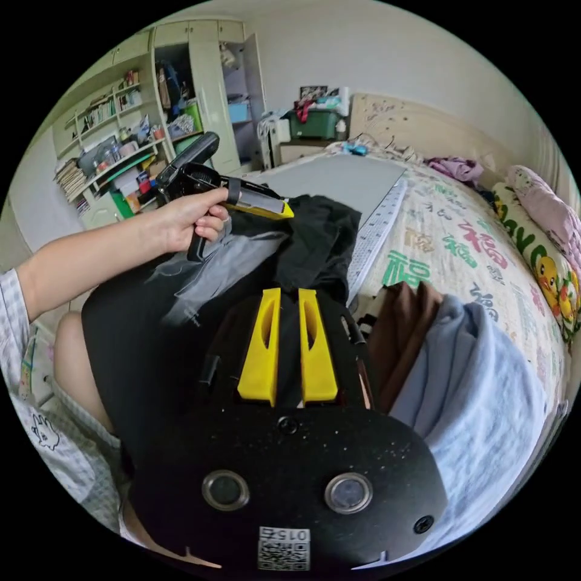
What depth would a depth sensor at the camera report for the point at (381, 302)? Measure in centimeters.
22.5 cm
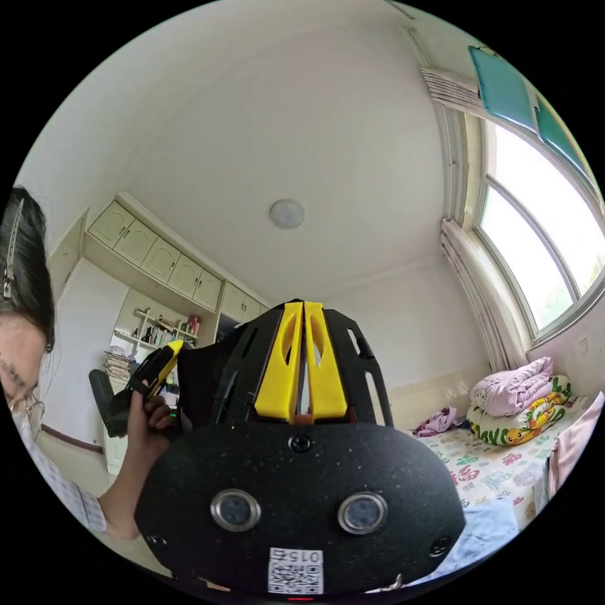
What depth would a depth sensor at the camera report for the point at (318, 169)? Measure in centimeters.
178.1 cm
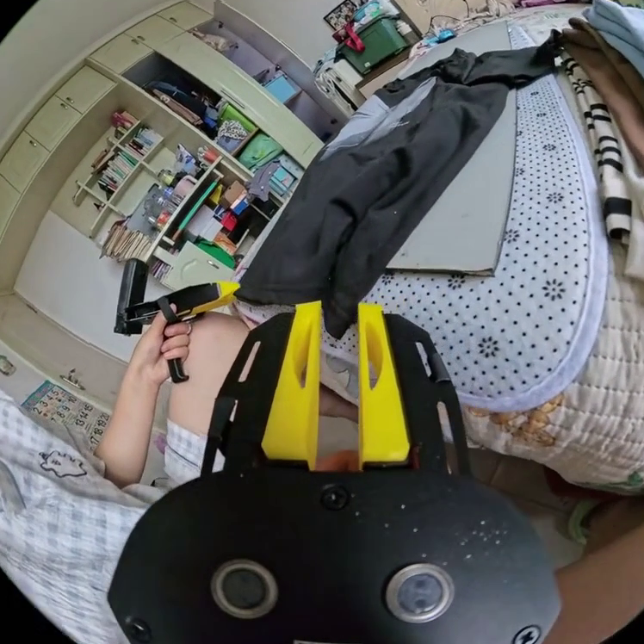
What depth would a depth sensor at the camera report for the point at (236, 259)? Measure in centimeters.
272.4 cm
